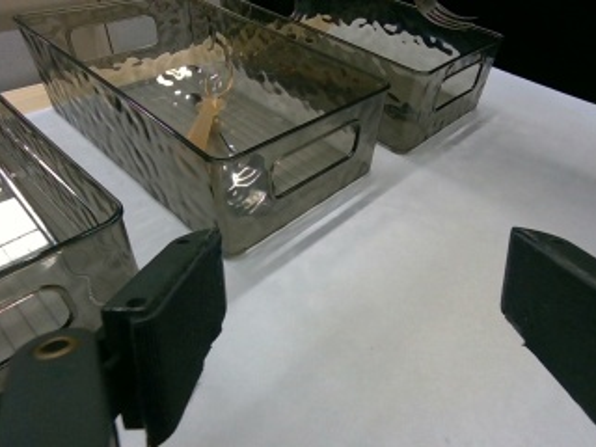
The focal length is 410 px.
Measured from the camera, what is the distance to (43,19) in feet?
1.127

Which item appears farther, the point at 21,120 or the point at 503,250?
the point at 503,250

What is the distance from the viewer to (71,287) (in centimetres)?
17.6

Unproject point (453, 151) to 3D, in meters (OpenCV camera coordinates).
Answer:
(0.145, -0.067, 0.365)

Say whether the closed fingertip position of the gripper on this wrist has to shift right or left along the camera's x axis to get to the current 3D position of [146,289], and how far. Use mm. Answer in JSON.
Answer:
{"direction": "left", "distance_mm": 45}

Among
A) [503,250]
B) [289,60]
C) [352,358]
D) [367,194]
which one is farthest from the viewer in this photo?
[289,60]

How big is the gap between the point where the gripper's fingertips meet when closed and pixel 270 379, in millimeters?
120

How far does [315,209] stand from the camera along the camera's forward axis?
297 millimetres

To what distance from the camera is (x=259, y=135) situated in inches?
14.22

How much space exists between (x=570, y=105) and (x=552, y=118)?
0.054 meters

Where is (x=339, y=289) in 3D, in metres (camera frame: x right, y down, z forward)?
(0.026, 0.040, 0.246)

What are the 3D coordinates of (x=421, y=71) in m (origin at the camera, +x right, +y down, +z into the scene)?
(0.096, -0.117, 0.305)

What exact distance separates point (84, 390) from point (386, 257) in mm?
228

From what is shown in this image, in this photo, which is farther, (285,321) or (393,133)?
(393,133)

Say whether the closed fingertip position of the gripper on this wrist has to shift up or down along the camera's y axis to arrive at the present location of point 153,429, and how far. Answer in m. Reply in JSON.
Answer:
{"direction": "down", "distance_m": 0.028}

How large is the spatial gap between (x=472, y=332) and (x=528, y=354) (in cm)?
3.2

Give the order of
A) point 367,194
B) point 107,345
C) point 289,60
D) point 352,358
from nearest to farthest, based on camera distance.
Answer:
point 107,345 → point 352,358 → point 367,194 → point 289,60

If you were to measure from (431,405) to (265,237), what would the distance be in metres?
0.142

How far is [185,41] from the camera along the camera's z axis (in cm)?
43.7

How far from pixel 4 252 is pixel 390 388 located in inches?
9.33

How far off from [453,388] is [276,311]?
0.103 meters

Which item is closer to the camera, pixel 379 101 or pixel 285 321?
pixel 285 321

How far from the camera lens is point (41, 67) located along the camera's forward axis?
1.126 feet

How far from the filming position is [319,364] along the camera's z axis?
0.691 ft

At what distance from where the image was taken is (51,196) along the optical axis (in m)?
0.279

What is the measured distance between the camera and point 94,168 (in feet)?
1.053

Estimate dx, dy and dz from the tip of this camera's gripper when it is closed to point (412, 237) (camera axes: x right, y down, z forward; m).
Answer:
(0.062, 0.002, 0.168)
